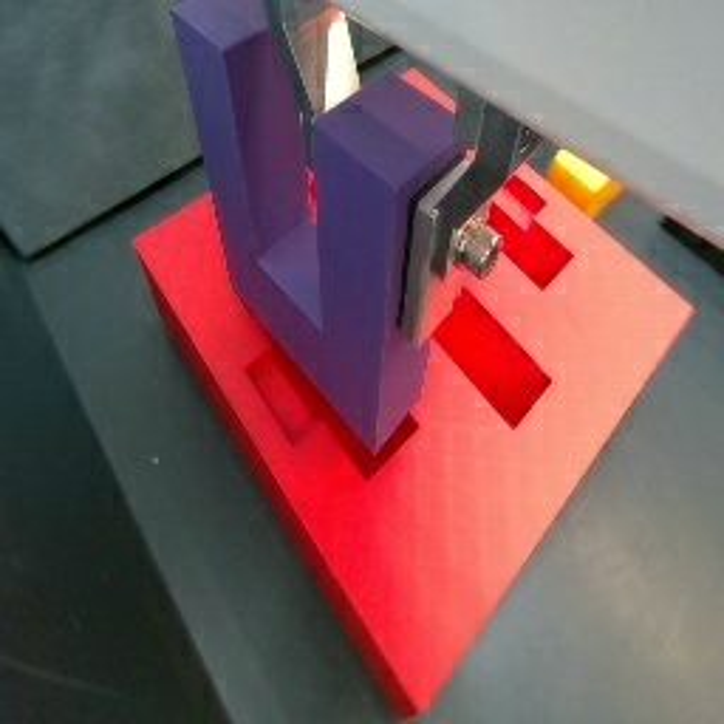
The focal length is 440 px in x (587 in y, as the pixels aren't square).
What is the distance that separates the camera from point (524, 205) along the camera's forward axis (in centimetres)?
29.7

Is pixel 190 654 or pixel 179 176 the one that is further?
pixel 179 176

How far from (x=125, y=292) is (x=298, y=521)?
191mm

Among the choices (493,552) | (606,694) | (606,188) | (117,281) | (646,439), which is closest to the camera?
(493,552)

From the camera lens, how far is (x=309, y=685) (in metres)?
0.21

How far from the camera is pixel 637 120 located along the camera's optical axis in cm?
6.0

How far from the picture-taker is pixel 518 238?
292 millimetres

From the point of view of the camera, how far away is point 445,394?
0.714 feet

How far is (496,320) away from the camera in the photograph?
240mm

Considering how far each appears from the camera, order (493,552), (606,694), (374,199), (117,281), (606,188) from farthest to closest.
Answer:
(606,188) → (117,281) → (606,694) → (493,552) → (374,199)

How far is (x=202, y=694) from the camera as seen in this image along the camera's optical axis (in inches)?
7.62

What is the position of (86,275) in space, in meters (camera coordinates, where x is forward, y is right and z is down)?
(0.305, -0.186, -0.047)

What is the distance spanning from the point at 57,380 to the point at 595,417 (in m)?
0.29

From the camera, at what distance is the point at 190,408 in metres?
0.27

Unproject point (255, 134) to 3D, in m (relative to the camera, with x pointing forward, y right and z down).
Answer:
(0.156, -0.034, -0.061)

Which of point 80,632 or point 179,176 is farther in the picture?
point 179,176

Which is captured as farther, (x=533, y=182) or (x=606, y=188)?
(x=606, y=188)

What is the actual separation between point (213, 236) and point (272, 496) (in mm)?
117

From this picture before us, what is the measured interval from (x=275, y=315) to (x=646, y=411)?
243 millimetres

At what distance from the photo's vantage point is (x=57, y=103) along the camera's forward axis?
304mm

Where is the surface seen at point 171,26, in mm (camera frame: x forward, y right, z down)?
(336, -140, -194)

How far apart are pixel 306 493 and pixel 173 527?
3.53 inches

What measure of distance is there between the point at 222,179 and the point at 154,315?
0.481ft
